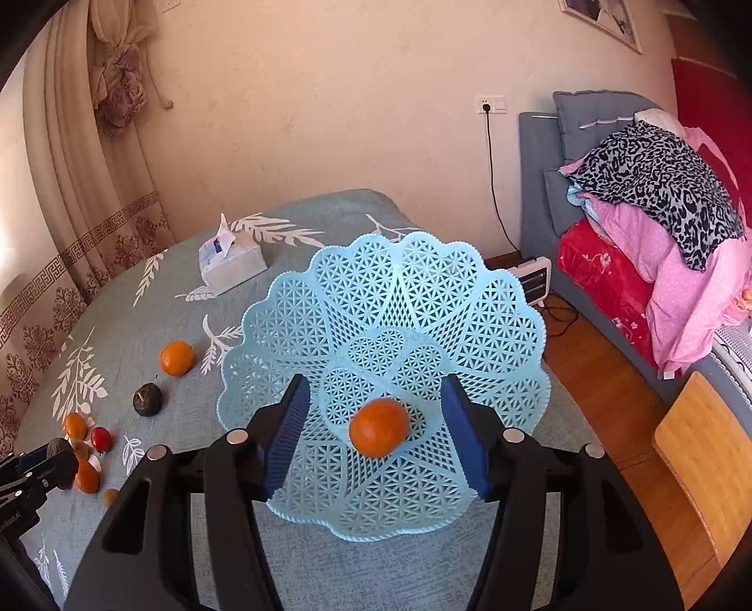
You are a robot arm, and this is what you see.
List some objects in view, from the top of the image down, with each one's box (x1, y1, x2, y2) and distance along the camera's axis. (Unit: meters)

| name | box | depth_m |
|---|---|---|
| gray bed | [519, 92, 752, 435] | 1.178 |
| white tissue pack | [199, 214, 266, 296] | 0.361 |
| blue plastic basket | [217, 232, 550, 541] | 0.254 |
| white power strip | [508, 257, 551, 307] | 1.139 |
| orange fruit | [160, 340, 195, 376] | 0.256 |
| orange fruit | [349, 398, 410, 458] | 0.154 |

